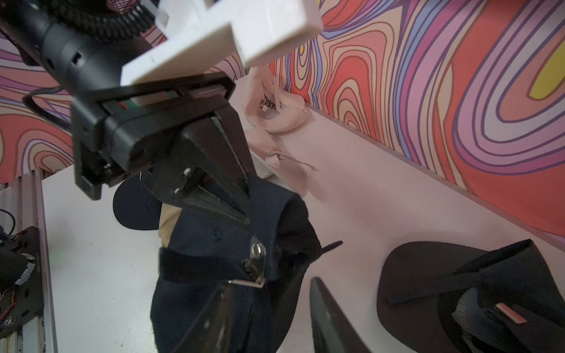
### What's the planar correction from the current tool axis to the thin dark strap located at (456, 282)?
270 mm right and 174 mm down

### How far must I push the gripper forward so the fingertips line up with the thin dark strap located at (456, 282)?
Around 136 mm

